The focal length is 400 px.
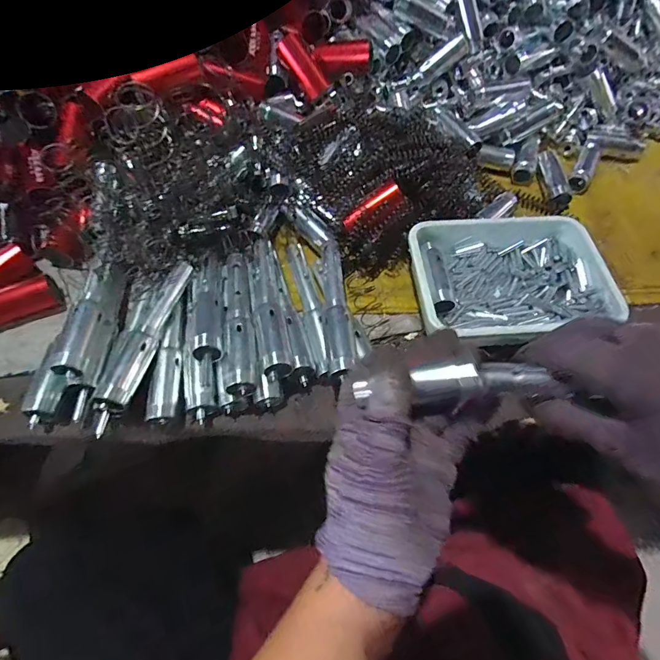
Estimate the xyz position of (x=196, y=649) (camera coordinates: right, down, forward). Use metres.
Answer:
(-0.122, 0.292, 0.369)

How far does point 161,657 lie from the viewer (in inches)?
13.56

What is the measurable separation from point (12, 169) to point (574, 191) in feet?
1.939

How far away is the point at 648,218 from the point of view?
0.453 metres

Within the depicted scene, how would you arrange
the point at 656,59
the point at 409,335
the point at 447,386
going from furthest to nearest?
the point at 656,59 > the point at 409,335 > the point at 447,386

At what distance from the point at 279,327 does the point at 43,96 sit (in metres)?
0.322

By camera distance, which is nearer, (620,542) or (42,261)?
(42,261)

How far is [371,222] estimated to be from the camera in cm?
37.5

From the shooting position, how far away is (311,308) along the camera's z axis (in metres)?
0.366

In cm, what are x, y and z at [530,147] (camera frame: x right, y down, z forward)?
(23.8, -21.8, 48.0)

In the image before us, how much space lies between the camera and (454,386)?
0.219 metres

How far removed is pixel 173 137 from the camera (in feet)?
1.294

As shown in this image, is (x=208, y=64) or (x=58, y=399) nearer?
(x=58, y=399)

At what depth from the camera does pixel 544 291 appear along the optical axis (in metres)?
0.382

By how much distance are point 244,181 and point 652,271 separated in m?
0.431

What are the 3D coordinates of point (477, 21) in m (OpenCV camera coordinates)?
(0.171, -0.358, 0.467)

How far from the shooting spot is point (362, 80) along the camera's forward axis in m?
0.466

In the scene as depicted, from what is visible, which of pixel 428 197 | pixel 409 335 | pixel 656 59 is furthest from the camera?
pixel 656 59

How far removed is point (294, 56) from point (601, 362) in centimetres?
41.1

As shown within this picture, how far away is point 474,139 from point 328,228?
0.654ft

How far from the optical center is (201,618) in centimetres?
40.3

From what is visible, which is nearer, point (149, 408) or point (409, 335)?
point (149, 408)

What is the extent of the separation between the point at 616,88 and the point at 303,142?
1.378 feet
